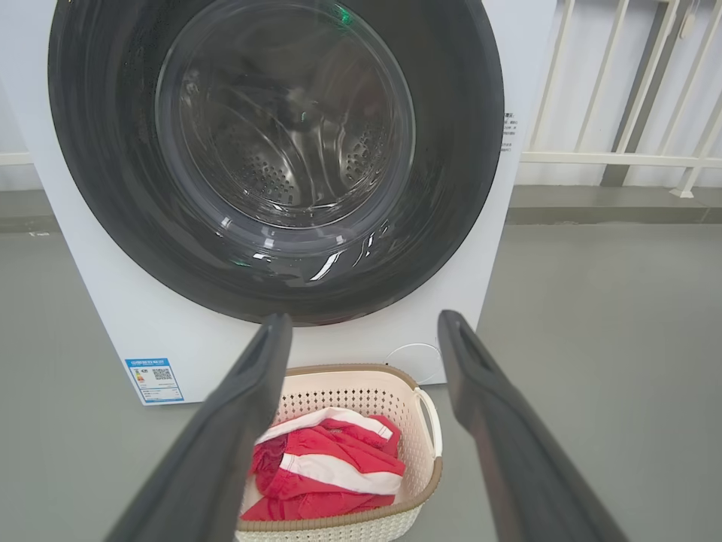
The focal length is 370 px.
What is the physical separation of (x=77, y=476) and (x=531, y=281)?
113.9cm

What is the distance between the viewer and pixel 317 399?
0.582 m

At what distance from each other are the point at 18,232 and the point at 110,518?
3.364ft

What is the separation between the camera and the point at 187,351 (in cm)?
56.2

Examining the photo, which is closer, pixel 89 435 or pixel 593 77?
pixel 89 435

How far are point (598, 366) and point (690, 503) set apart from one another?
313 millimetres

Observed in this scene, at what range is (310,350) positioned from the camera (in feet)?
1.880

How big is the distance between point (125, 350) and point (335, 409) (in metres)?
0.335

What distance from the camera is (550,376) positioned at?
78.6cm

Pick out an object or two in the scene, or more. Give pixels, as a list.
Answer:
- basket [428, 467]
- clothes [326, 475]
- door [274, 158]

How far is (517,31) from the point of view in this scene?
0.400m

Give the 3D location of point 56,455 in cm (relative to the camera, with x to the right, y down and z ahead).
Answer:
(-47.5, 28.7, 54.3)

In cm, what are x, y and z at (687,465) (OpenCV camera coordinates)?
(60.0, 35.6, 62.3)

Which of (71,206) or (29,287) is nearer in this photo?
(71,206)

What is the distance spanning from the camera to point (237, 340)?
0.557 metres

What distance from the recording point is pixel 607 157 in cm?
134.3

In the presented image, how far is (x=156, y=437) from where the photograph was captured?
58.2cm

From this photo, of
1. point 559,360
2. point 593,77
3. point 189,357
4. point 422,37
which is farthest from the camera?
point 593,77
